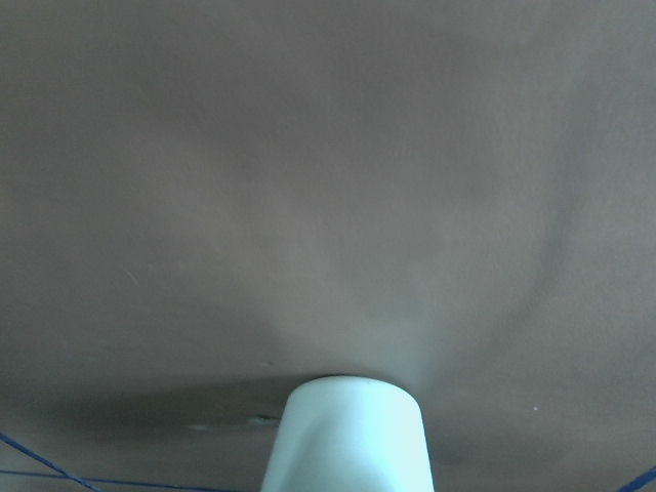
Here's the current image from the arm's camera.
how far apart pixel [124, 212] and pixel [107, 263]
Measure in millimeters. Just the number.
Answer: 27
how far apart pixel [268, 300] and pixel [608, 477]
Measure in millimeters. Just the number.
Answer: 238
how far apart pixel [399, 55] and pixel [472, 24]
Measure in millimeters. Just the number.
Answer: 13
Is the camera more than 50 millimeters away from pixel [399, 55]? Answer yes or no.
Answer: Yes.
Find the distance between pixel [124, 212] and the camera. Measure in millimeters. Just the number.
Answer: 126
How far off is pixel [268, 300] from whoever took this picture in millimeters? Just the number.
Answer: 154
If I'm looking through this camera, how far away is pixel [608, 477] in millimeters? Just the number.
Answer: 267
